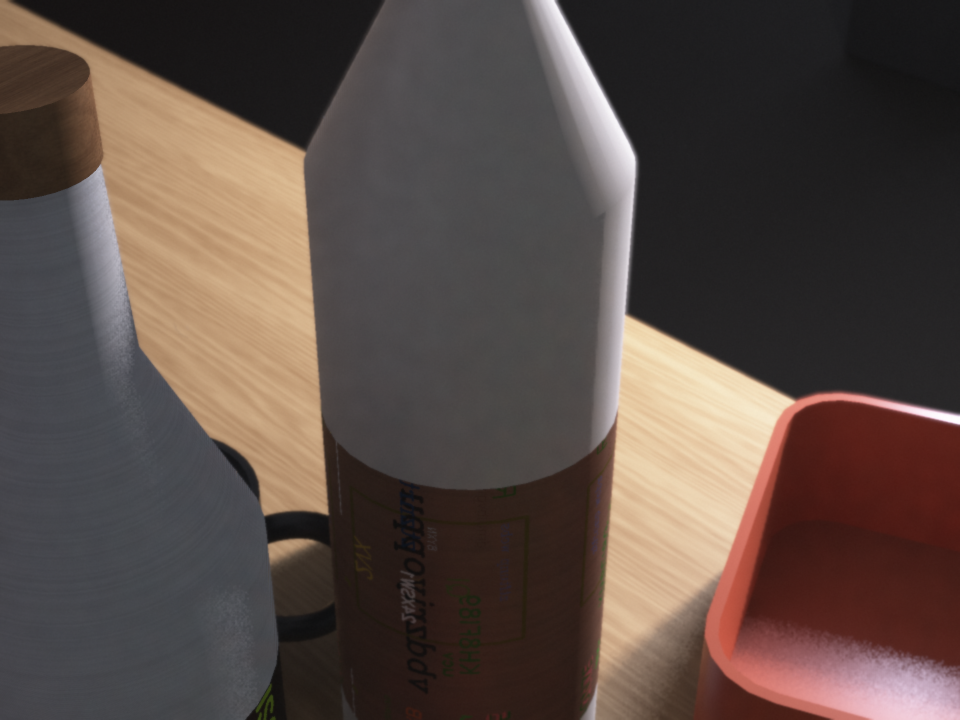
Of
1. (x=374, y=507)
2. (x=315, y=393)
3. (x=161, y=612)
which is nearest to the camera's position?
(x=161, y=612)

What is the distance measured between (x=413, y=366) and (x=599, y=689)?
0.704ft

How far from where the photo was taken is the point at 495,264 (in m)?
0.356

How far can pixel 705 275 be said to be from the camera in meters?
2.161

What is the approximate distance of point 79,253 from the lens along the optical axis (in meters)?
0.276

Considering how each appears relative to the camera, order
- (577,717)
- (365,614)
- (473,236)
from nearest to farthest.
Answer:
1. (473,236)
2. (365,614)
3. (577,717)

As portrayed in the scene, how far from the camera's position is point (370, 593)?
435 mm

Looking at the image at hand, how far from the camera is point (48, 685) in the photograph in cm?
30.4

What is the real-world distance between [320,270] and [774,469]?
0.239m

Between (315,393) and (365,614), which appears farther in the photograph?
(315,393)

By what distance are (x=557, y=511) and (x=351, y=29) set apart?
102.53 inches

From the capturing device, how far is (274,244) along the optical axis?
0.803m

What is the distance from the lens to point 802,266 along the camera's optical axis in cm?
218.3

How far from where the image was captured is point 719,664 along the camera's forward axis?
1.524 ft

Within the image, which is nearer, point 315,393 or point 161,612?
point 161,612

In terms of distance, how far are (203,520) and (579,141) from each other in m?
0.131

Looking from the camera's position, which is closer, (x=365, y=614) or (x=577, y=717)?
(x=365, y=614)

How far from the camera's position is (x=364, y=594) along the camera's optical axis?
438 mm

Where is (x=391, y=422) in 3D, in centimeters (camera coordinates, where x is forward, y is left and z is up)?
(39.0, 2.4, -1.7)

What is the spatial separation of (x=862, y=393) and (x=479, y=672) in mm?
1570

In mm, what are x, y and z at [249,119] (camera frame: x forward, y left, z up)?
(2576, 406, 424)

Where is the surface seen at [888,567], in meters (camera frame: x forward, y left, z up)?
(0.592, -0.165, -0.084)

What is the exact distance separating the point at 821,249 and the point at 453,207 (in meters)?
1.949
